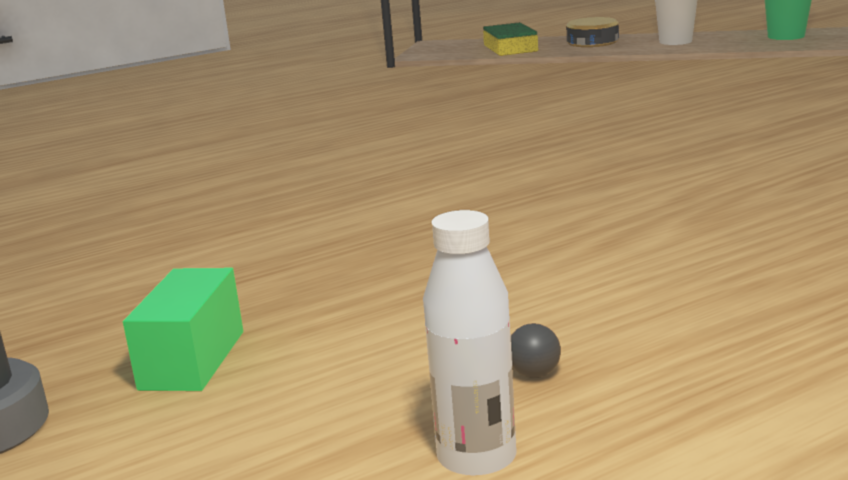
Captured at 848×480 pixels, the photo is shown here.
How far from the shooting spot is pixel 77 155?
127.5cm

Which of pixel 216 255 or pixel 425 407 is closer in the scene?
pixel 425 407

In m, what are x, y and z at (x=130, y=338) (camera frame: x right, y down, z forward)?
(-0.198, 0.066, 0.669)

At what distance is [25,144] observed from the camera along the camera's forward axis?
1.350 meters

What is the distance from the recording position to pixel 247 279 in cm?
85.2

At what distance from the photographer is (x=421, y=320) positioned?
2.464 feet

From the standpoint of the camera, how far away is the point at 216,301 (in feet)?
2.308

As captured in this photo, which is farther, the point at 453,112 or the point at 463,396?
the point at 453,112

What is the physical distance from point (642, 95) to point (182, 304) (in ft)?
2.716

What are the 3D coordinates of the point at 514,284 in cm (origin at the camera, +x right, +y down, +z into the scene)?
(7.3, 3.6, 79.8)

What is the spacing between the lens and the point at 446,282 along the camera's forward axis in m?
0.527

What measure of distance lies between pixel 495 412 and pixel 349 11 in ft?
5.955

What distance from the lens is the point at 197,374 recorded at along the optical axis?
671 millimetres

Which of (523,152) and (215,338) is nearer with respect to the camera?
(215,338)

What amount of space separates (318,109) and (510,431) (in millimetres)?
910

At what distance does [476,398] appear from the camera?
1.782 feet

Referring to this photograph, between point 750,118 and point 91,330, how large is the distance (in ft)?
2.613
